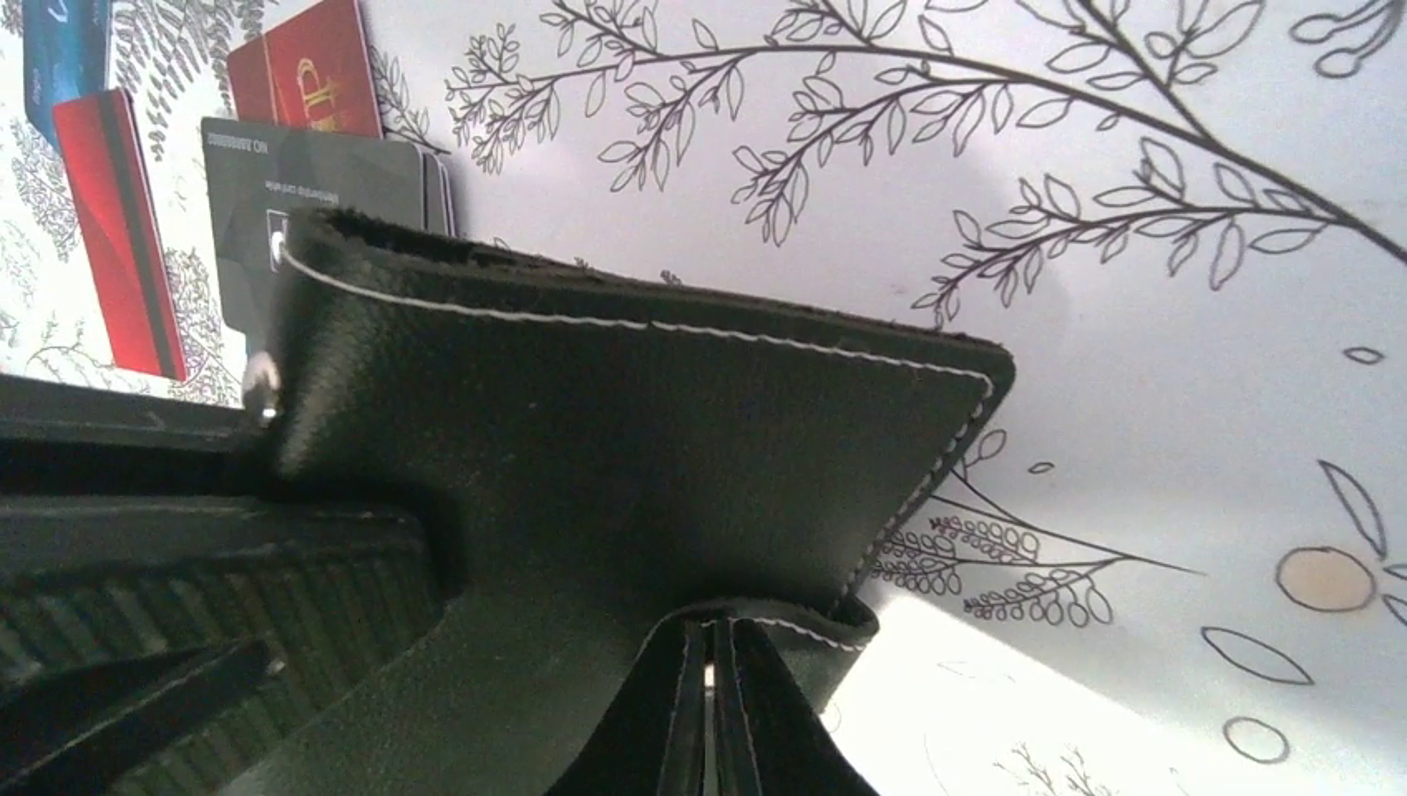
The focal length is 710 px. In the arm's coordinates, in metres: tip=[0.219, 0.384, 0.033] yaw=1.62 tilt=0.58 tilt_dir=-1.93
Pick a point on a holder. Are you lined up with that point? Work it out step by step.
Holder: pixel (631, 431)
Spot straight below the gripper: (805, 580)
Offset right in the picture ≈ 0.002 m
Offset up in the picture ≈ 0.036 m
Picture right, in the arm's axes = (cos(yaw), sin(yaw)) = (cos(1.62), sin(1.62)) = (-0.049, 0.999)
Picture up, in the arm's axes = (-sin(yaw), cos(yaw)) = (-0.999, -0.049)
Move = offset right × picture right + offset up × picture up = 0.002 × (-0.049, 0.999) + 0.036 × (-0.999, -0.049) = (-0.036, 0.000) m
Goal = tip + move = (0.219, 0.384) + (-0.036, 0.000) = (0.183, 0.384) m
Distance to move = √((-0.036)² + 0.000²) = 0.036 m
Lined up (within 0.02 m)? 0.036 ≥ 0.02, so no
